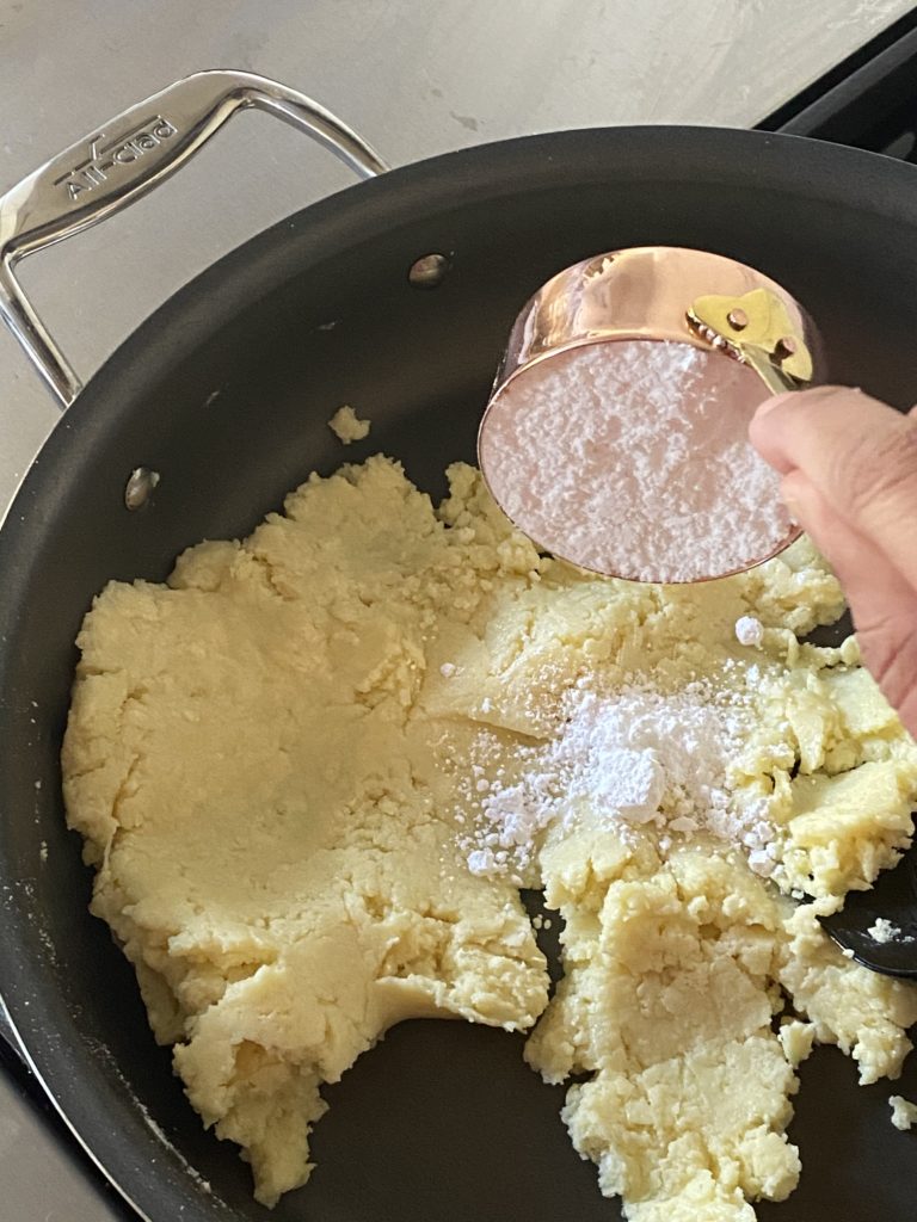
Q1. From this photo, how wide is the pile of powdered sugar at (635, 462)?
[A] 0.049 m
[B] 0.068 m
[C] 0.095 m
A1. [B]

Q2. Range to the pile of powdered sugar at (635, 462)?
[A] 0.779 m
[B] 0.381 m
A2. [B]

